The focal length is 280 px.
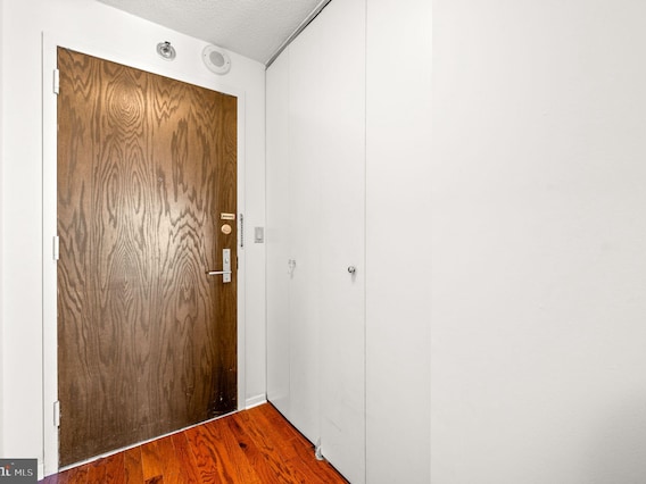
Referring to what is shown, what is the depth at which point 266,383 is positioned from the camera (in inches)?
85.8

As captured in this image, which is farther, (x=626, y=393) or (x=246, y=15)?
(x=246, y=15)

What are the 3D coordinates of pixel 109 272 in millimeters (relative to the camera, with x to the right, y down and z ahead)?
(-1247, 176, 1619)

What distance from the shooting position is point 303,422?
1.75 m

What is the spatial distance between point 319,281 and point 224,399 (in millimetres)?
1183

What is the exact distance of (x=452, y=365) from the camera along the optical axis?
65cm

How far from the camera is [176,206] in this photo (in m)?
1.80

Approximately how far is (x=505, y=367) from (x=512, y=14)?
0.71 metres

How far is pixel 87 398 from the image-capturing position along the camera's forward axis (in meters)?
1.56

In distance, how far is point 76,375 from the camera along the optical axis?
5.04 ft

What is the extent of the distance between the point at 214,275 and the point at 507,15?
75.9 inches

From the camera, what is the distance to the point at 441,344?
2.20ft

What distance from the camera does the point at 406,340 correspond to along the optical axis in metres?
1.12

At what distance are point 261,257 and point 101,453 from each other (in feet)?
4.81

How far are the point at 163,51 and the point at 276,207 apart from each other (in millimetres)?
1197

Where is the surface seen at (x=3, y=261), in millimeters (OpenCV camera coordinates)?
(-1586, 99, 1376)

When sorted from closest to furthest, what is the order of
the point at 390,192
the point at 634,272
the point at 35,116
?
the point at 634,272, the point at 390,192, the point at 35,116

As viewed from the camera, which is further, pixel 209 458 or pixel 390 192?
pixel 209 458

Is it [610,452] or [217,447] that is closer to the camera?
[610,452]

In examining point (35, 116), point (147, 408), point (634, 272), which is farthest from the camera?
point (147, 408)

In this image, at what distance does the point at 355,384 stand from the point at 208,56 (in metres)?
2.25

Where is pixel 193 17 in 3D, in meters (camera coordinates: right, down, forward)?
(-0.78, -1.36, 1.68)

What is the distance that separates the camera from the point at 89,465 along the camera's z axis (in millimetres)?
1532
